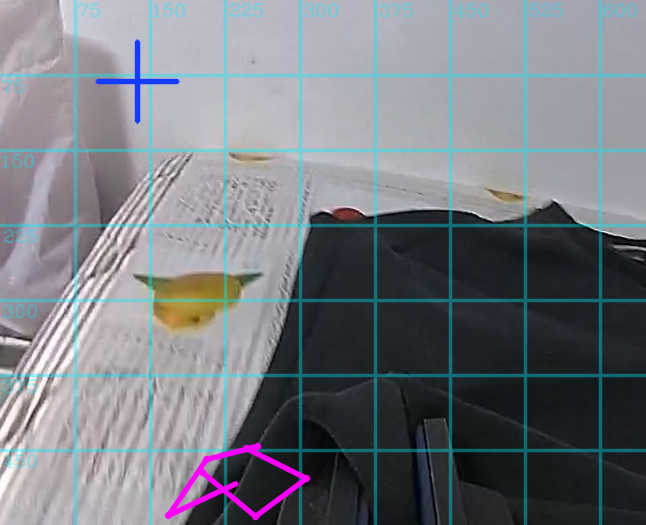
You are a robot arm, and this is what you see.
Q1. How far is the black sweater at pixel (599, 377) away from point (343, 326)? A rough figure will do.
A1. about 0.16 m

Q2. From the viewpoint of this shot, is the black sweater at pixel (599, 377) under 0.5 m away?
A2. yes

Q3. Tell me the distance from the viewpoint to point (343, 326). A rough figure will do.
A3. about 0.36 m

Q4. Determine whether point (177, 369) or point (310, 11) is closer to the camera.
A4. point (177, 369)

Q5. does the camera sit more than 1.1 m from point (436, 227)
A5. no

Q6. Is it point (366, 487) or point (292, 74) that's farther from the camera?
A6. point (292, 74)

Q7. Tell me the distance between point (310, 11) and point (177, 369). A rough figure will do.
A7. about 0.34 m

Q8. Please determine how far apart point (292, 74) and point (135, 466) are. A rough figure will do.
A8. about 0.39 m

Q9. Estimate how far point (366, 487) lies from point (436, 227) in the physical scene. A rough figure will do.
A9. about 0.38 m

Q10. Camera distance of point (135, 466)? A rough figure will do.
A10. about 0.28 m

